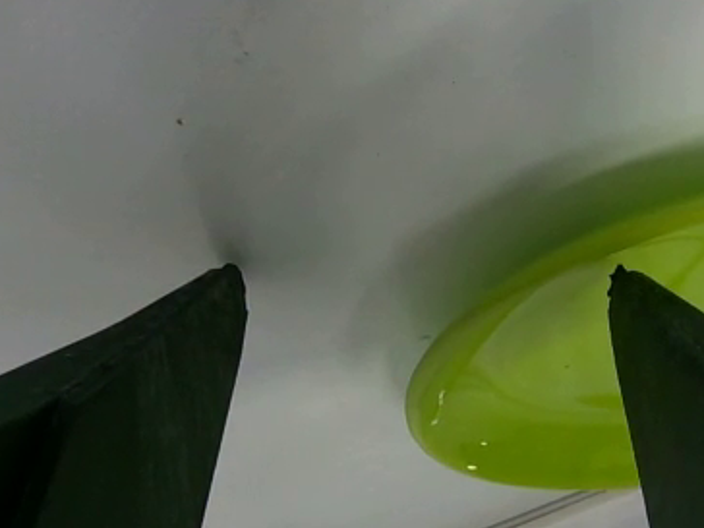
Of the surface at 368,180 and the surface at 569,494, the one in front from the camera's view is the surface at 368,180.
The depth at the surface at 6,275 is 0.15 meters.
A straight line from the surface at 300,505 to the surface at 6,275 would be 0.17 meters long.
The depth of the surface at 525,320 is 0.17 meters.
Seen from the camera, of the surface at 221,380 and the surface at 300,505 the further one is the surface at 300,505.
